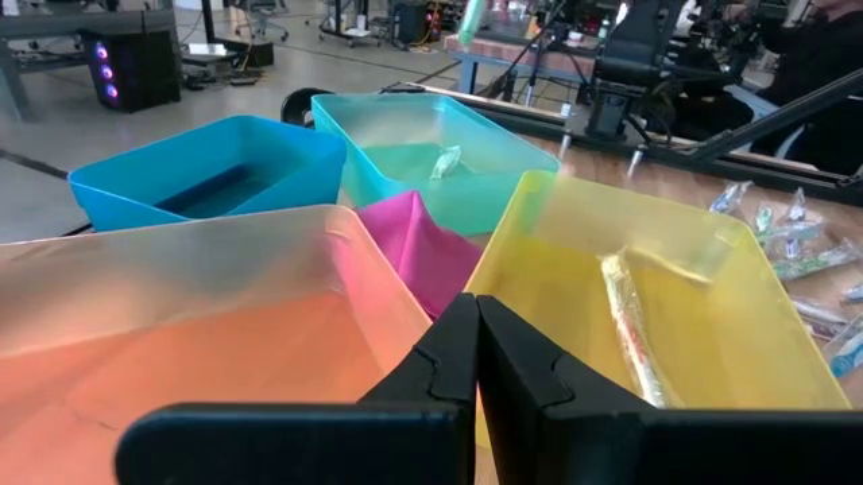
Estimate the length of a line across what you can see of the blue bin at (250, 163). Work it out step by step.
Actual size: about 22.6 cm
Edges: (72, 186), (344, 152)
Size in the image = sqrt((344 - 72)^2 + (186 - 152)^2) = 274 px
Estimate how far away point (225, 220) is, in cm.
29.7
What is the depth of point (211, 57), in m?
3.660
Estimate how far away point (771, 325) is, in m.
0.298
